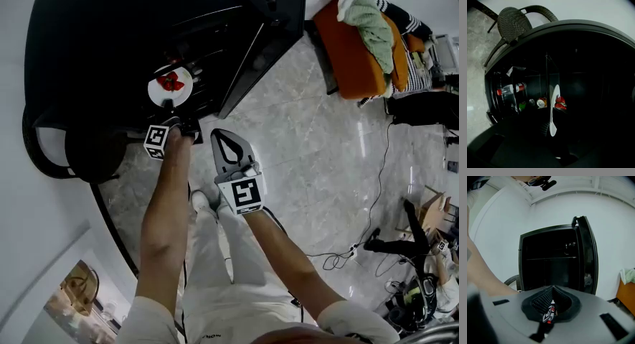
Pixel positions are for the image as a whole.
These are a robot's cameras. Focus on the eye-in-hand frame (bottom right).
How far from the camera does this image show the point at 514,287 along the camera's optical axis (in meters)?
0.707

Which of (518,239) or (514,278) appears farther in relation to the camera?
(518,239)

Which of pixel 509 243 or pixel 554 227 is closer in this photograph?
pixel 554 227

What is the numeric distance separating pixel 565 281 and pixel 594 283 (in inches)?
15.00

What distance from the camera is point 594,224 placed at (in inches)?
21.71

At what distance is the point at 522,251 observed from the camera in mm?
282

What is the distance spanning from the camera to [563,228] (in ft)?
0.728

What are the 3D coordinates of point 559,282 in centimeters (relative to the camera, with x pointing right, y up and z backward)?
(8.5, -24.0, -50.4)

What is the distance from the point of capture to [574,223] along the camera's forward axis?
0.205 meters

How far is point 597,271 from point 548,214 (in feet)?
4.200

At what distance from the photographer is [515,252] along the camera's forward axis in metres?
0.816

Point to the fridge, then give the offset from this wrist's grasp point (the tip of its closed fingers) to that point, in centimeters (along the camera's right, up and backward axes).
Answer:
(546, 261), offset (-4.8, 4.2, -44.7)

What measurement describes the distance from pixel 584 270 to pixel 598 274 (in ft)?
2.312

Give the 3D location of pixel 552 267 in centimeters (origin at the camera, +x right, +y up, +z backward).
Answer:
(1.9, -8.3, -53.0)

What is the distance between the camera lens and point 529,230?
0.995 metres

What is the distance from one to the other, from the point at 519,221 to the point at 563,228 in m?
1.198

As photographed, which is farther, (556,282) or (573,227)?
(556,282)

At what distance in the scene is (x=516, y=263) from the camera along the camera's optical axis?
2.708 ft
